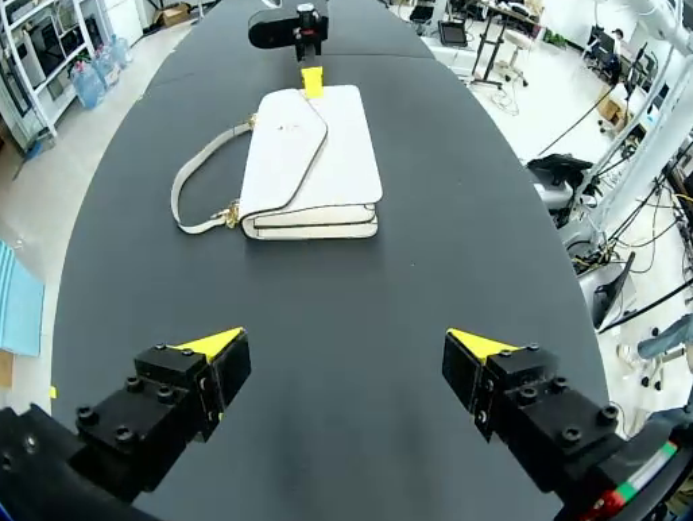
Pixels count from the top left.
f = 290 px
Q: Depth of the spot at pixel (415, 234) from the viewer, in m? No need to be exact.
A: roughly 0.30 metres
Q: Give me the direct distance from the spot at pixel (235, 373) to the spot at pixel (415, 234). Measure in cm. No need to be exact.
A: roughly 25 centimetres
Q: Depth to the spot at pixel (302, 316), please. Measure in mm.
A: roughly 260 millimetres
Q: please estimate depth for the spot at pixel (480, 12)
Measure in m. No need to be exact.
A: roughly 2.81 metres
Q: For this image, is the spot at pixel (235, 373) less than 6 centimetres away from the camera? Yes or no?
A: no
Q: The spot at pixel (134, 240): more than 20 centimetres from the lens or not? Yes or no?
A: yes
